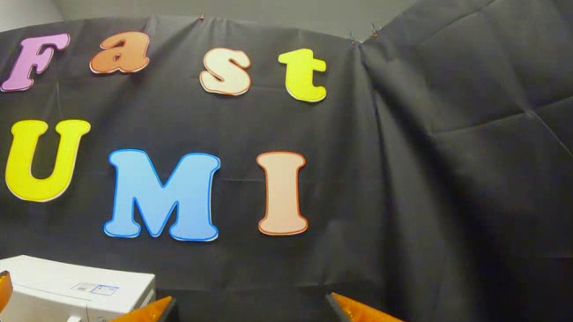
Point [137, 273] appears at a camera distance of 60.2 centimeters.
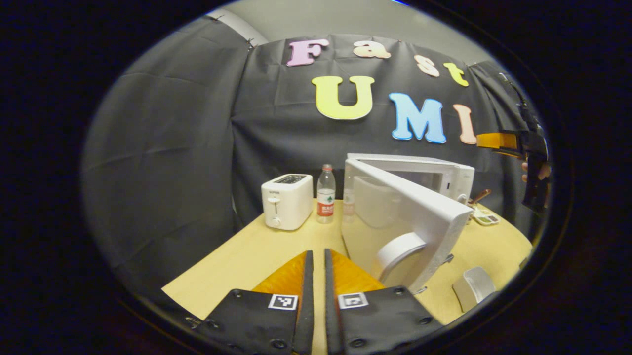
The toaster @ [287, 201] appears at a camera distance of 48.1 centimeters.
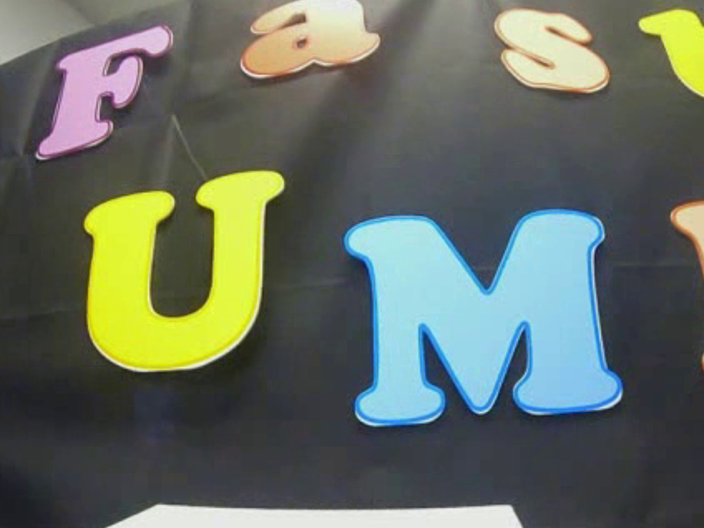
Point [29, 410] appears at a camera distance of 68.6 centimeters.
